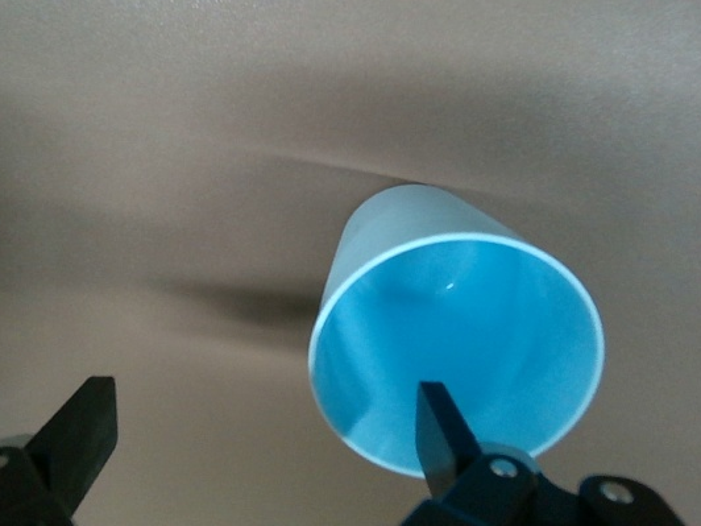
- Report the distance the cup lies ahead of the fingertips along the gripper's heading.
A. 1.9 centimetres
B. 3.8 centimetres
C. 2.7 centimetres
D. 5.4 centimetres
- D
- Say the move that gets the fingers lined up with the cup.
A. right: 6.8 centimetres, then down: 2.3 centimetres
B. left: 6.8 centimetres, then up: 2.3 centimetres
C. left: 6.8 centimetres, then down: 2.3 centimetres
D. right: 6.8 centimetres, then up: 2.3 centimetres
- D
